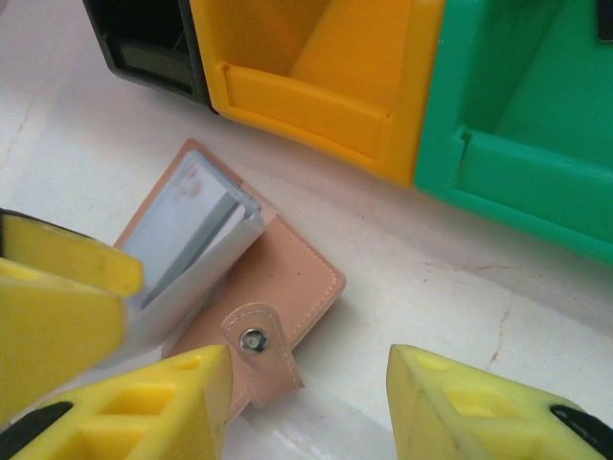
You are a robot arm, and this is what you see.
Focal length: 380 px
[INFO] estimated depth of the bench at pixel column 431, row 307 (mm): 157
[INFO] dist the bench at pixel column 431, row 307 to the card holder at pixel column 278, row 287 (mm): 67
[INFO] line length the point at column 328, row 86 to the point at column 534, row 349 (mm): 159
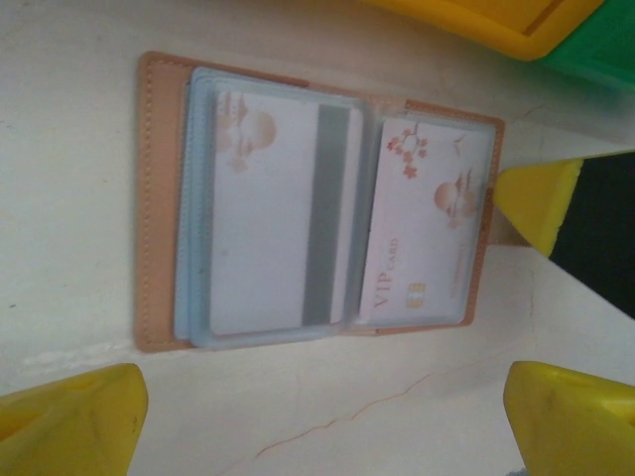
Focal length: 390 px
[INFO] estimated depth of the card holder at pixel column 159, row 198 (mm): 133
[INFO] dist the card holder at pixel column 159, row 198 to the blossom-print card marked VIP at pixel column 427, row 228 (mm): 110
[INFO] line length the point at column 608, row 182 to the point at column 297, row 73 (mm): 113
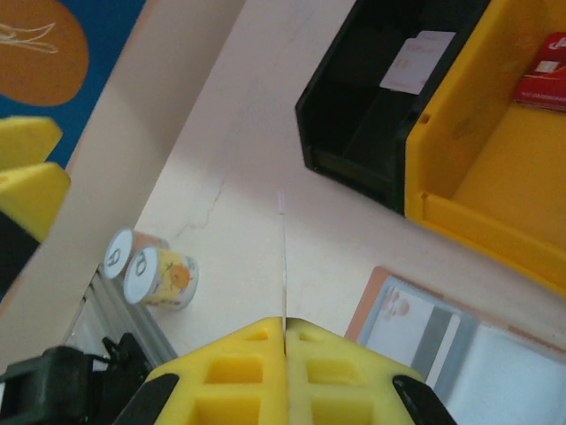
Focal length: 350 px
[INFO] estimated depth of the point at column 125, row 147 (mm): 631
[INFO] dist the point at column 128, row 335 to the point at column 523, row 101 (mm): 549
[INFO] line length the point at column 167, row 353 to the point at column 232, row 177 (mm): 244
